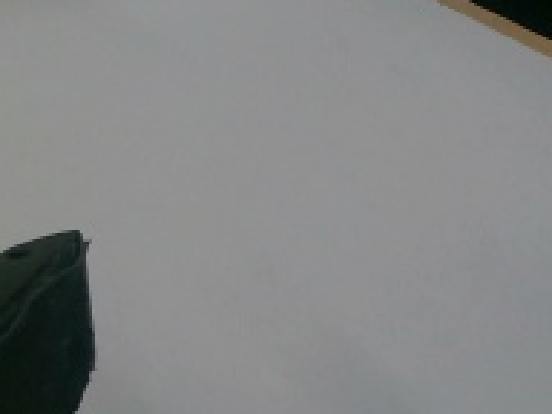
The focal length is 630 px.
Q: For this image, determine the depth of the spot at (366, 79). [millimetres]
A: Around 343 millimeters
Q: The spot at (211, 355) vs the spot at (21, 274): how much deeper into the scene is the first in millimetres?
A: Around 105 millimeters
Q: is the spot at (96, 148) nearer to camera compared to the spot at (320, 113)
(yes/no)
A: Yes
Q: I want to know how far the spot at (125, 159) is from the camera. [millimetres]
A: Around 248 millimeters
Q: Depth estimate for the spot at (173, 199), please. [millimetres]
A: Around 235 millimeters
